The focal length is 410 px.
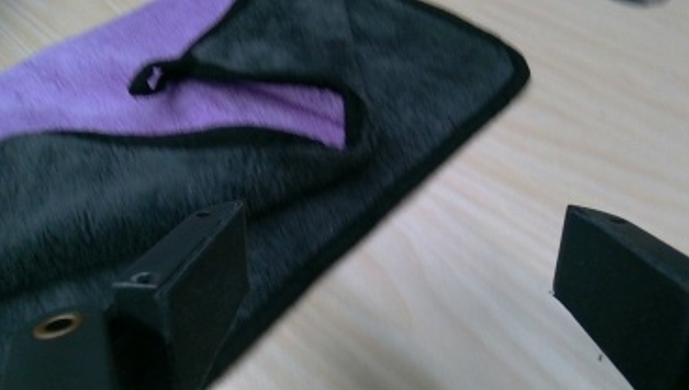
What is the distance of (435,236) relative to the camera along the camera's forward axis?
0.17 metres

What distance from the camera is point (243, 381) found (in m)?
0.14

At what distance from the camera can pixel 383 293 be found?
159 millimetres

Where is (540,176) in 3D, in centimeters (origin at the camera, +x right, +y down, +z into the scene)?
(9.1, -0.9, 18.5)

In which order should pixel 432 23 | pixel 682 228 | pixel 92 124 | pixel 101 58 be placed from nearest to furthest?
pixel 682 228
pixel 92 124
pixel 101 58
pixel 432 23

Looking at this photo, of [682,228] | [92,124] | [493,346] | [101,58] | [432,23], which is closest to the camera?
[493,346]

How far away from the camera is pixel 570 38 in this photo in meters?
0.24

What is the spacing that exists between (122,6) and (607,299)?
1.033ft

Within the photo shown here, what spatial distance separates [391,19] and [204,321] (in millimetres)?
224

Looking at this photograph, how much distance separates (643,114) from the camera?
7.96 inches

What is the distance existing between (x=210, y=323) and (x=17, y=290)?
0.412ft

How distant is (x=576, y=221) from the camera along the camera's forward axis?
8.2 centimetres

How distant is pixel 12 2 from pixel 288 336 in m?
0.30

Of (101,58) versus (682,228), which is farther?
(101,58)

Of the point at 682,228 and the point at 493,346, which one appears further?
the point at 682,228

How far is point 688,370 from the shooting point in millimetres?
59

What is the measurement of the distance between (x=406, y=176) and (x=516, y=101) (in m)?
0.08

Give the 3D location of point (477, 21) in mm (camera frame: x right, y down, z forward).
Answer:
(83, -109, 249)

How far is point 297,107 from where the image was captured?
20.1cm

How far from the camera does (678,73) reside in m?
0.22

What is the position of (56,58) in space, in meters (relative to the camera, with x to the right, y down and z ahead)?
(-0.151, -0.072, 0.219)

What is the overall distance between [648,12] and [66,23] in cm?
37.3

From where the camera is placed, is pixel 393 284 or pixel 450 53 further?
pixel 450 53
